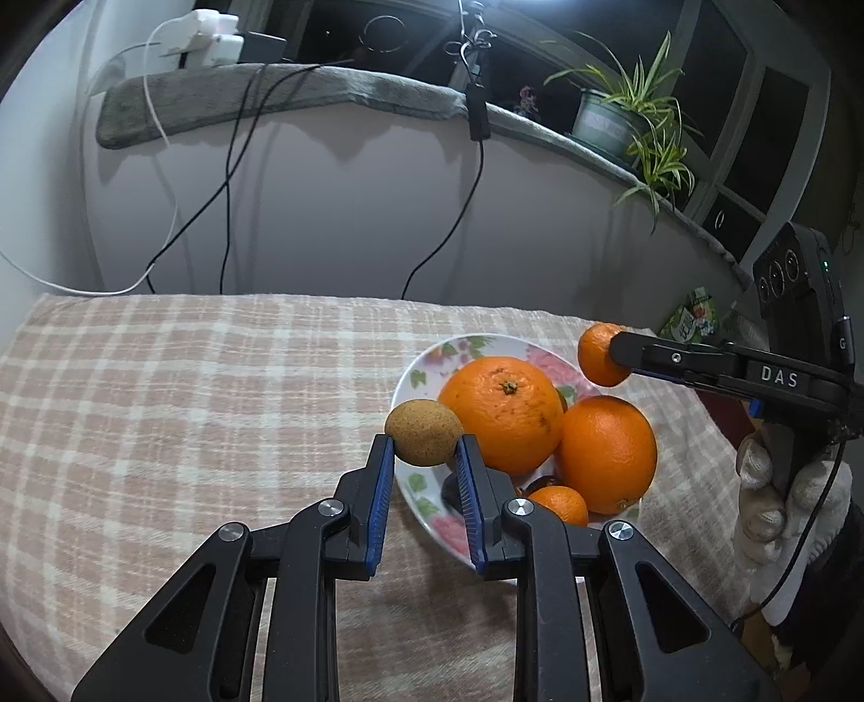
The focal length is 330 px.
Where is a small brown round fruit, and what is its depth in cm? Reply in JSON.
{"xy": [424, 439], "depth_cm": 11.5}
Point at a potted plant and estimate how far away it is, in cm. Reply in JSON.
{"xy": [621, 116], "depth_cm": 35.0}
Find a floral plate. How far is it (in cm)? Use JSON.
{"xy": [427, 373], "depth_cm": 20.3}
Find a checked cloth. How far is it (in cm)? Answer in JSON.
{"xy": [189, 389], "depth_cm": 17.2}
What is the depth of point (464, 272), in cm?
47.5
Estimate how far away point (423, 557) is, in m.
0.15
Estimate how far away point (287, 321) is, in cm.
23.9
